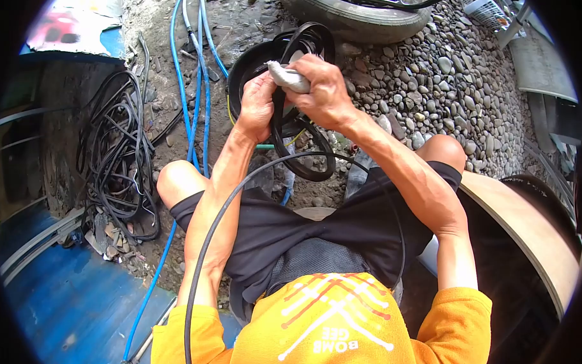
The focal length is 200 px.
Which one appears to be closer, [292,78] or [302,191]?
[292,78]

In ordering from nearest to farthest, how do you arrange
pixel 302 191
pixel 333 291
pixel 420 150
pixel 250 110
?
pixel 333 291, pixel 250 110, pixel 420 150, pixel 302 191

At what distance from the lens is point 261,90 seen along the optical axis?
273mm

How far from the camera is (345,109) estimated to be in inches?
9.62

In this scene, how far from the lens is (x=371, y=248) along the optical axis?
13.26 inches

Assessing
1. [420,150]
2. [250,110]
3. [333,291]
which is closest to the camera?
[333,291]

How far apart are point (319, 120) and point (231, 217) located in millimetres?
201

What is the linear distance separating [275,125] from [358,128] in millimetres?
132

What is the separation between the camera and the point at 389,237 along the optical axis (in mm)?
312

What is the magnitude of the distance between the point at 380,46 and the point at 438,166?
0.569 meters

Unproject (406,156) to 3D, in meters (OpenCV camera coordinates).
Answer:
(0.161, -0.036, 0.238)

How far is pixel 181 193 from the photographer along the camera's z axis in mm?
301

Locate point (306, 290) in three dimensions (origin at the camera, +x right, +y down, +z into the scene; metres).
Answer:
(0.023, 0.157, 0.253)

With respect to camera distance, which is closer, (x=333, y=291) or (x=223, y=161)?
(x=333, y=291)

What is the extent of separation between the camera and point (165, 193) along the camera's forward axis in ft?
0.989

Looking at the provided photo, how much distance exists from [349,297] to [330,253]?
5.08 inches

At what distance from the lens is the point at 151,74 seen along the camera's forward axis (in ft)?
2.179

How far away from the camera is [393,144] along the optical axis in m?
0.243

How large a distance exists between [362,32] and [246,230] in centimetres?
68.6

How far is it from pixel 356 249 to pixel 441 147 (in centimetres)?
25.9

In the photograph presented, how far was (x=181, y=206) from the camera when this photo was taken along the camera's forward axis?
0.307 metres

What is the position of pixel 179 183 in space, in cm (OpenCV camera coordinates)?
(-19.4, 0.1, 30.2)
